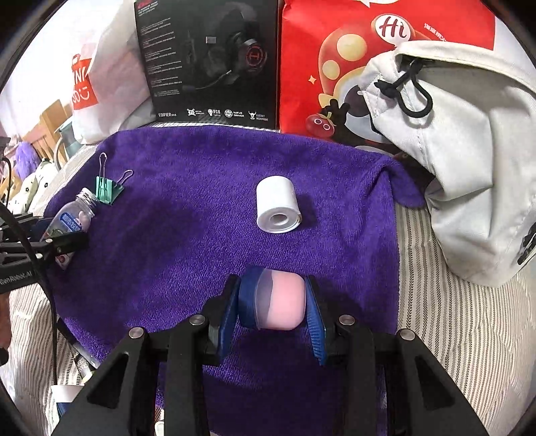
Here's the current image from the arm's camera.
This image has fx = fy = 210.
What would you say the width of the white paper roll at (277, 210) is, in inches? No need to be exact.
1 inch.
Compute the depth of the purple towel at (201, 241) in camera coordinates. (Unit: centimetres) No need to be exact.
14 centimetres.
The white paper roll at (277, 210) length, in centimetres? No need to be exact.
4 centimetres.
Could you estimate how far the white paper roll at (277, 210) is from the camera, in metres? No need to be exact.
0.13 metres.
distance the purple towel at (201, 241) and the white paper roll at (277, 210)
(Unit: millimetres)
60 millimetres.
